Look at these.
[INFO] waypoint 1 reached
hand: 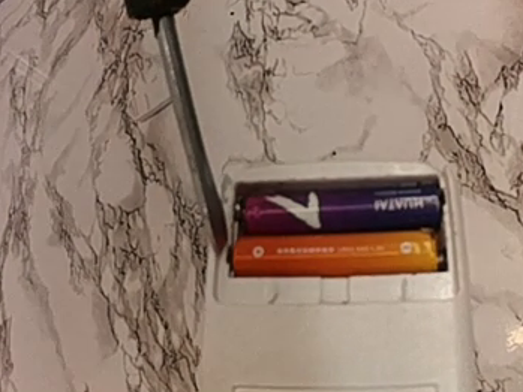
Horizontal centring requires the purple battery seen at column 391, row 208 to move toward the left.
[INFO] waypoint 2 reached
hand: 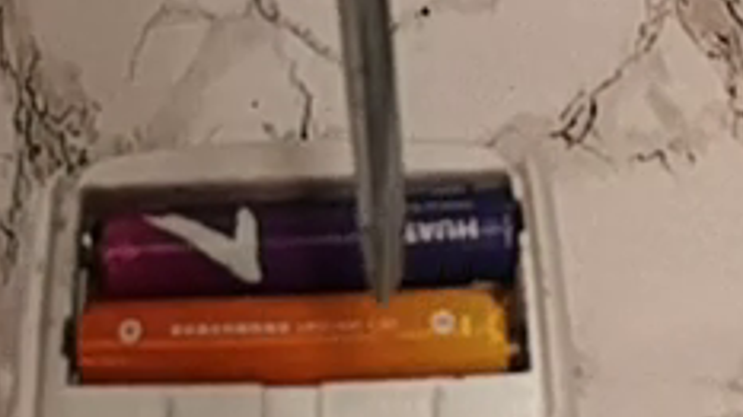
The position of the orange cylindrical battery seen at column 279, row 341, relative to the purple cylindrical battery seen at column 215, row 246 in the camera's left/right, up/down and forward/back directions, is 6 mm right, 8 mm down and 7 mm back.
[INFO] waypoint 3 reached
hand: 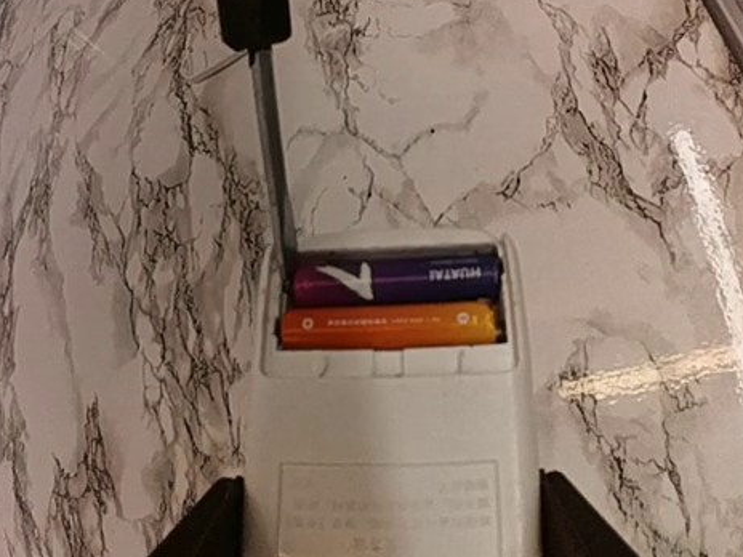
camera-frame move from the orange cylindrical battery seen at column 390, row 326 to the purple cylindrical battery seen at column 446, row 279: 11 mm right, 9 mm up and 5 mm forward
